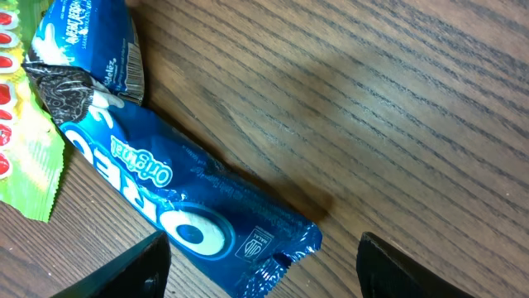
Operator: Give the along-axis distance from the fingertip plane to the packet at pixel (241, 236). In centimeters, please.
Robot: 1.7 centimeters
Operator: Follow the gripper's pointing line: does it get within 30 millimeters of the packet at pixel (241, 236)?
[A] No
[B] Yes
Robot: B
